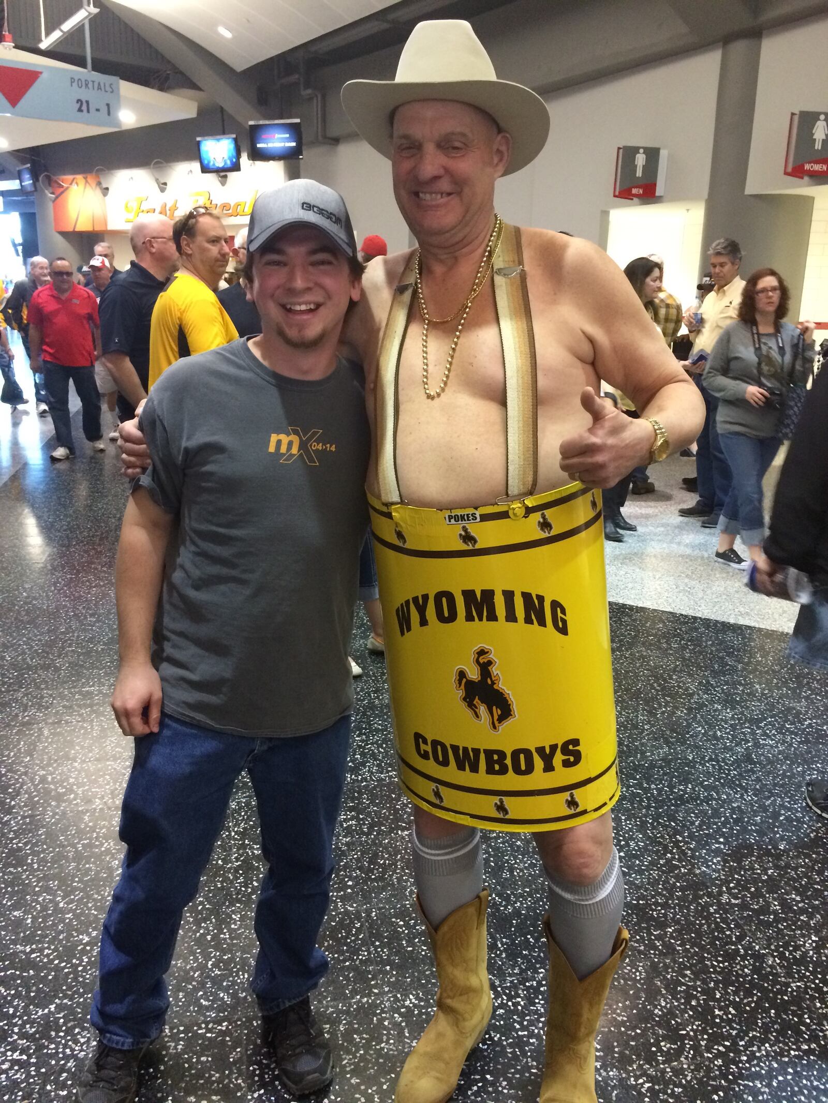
The gray knee sock at (586,918) appears at a camera distance of 201 centimetres.
The gray knee sock at (586,918) is roughly 12 centimetres across.
Measured end to end, the yellow barrel costume is approximately 103 centimetres.
The 3D distance between the yellow barrel costume at (497,615) and the gold beaded necklace at (460,309) comes to 54 centimetres.
The real width of the white cowboy hat is roughly 34 centimetres.
